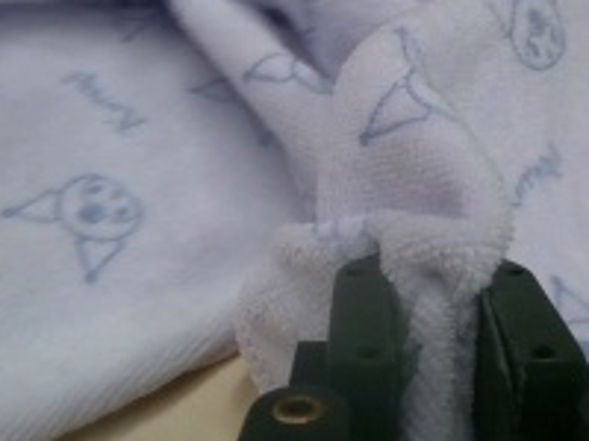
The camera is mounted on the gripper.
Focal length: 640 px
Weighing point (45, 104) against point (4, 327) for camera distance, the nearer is point (4, 327).
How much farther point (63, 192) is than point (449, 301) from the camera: 6 cm.
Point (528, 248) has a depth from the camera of 14 cm.
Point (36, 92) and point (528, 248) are 13 cm apart.
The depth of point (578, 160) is 16 cm.
